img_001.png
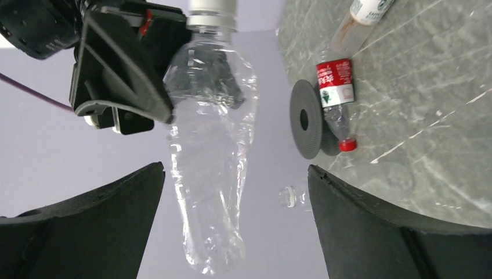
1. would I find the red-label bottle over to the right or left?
Right
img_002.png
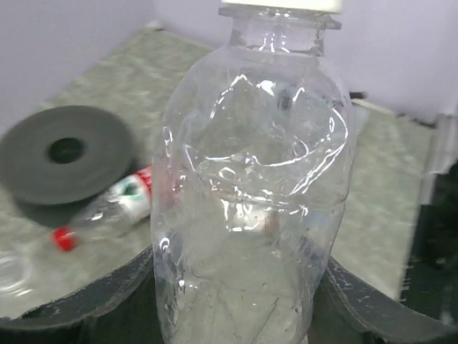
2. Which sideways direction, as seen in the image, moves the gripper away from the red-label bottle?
Right
